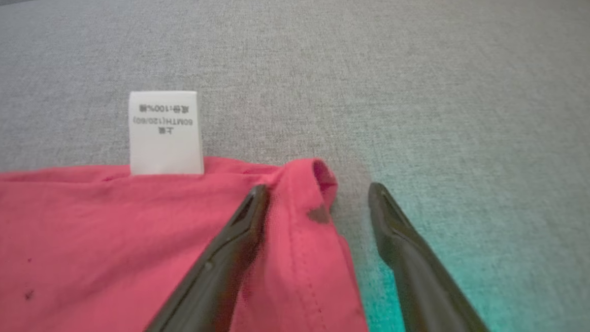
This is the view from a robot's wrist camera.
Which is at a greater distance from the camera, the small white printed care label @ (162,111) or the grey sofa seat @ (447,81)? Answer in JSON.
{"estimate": "grey sofa seat"}
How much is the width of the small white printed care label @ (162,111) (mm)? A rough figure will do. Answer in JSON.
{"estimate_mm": 26}
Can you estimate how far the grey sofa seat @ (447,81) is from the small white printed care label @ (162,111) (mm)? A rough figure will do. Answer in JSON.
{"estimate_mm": 143}
